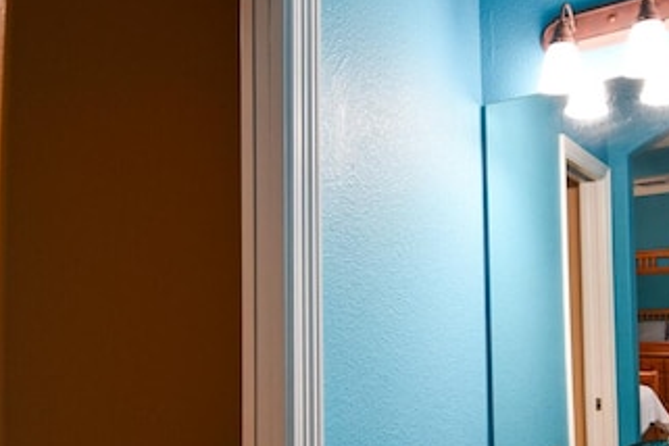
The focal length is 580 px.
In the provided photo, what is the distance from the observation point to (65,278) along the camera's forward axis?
5.96ft

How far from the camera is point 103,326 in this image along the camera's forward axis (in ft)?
6.19

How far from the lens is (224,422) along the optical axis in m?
2.05

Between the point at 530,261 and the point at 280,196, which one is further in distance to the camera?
the point at 530,261

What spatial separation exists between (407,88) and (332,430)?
2.53 feet

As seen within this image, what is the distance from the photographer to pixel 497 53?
166 centimetres

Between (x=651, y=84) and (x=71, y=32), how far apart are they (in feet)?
5.40

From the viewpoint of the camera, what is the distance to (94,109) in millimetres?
1963

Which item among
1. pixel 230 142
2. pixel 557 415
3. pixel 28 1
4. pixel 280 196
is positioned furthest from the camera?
pixel 230 142

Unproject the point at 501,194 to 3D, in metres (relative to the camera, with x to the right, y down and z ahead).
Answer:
(0.49, -0.08, 1.61)

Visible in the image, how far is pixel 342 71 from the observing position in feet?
3.85

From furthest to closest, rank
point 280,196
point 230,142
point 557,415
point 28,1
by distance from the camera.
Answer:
point 230,142 → point 28,1 → point 557,415 → point 280,196

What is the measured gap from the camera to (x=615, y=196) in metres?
1.46

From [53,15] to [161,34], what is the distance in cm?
34

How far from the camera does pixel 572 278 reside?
5.08 ft

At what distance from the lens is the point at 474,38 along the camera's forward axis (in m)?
1.65

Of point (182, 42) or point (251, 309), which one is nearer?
point (251, 309)

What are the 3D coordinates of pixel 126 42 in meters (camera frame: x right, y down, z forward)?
(-0.64, -0.56, 2.08)

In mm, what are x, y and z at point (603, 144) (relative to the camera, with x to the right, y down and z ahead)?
(730, -210, 1485)

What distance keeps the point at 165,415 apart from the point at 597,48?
1.73 metres

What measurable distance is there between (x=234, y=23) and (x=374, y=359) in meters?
1.45

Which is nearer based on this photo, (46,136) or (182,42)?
(46,136)

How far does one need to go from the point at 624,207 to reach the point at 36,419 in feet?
5.53
